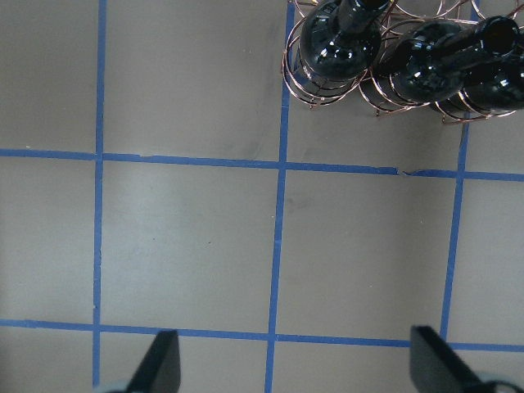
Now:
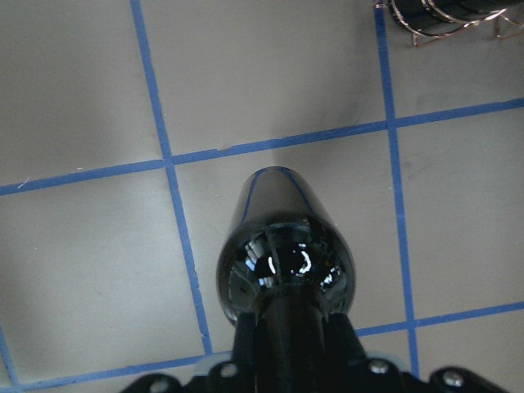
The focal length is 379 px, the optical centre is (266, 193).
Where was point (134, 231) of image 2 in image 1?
[59, 206]
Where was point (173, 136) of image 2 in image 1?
[108, 137]
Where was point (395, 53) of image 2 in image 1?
[294, 112]
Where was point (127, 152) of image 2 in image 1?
[68, 142]
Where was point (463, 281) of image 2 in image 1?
[322, 309]
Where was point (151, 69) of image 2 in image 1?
[102, 82]
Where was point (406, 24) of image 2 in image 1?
[301, 88]
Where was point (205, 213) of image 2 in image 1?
[119, 204]
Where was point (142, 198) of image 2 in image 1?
[71, 181]
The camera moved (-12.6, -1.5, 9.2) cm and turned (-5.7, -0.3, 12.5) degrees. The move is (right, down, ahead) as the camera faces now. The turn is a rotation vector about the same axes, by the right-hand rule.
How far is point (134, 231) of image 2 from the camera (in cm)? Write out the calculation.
Same point in image 1: (59, 206)
Lens distortion: small
With the camera's turn undone = (59, 206) rotated by (5.7, 0.3, -12.5) degrees = (66, 213)
Shift in x = 66 - 134 = -68 px
Pixels from centre = 66 - 266 = -200 px
Depth = (focal length * move right - pixels from centre * move ahead) / shift = (379 * (-12.6) - (-200) * 9.2) / (-68) = (-4775.4 - (-1840)) / (-68) = -2935.4 / (-68) = 43.2 cm
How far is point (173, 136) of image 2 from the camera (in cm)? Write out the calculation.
Same point in image 1: (108, 137)
Lens distortion: small
With the camera's turn undone = (108, 137) rotated by (5.7, 0.3, -12.5) degrees = (95, 134)
Shift in x = 95 - 173 = -78 px
Pixels from centre = 95 - 266 = -171 px
Depth = (focal length * move right - pixels from centre * move ahead) / shift = (379 * (-12.6) - (-171) * 9.2) / (-78) = (-4775.4 - (-1573.2)) / (-78) = -3202.2 / (-78) = 41.1 cm
